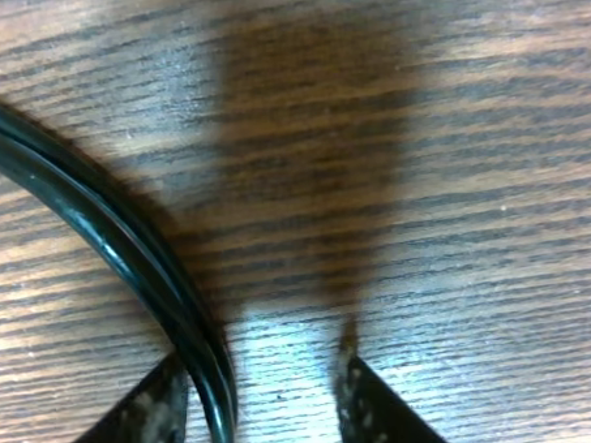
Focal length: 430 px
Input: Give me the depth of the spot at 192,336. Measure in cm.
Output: It's roughly 9 cm from the lens.
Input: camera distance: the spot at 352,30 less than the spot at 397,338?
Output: Yes
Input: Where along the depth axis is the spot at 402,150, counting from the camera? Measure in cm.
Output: Depth: 8 cm.
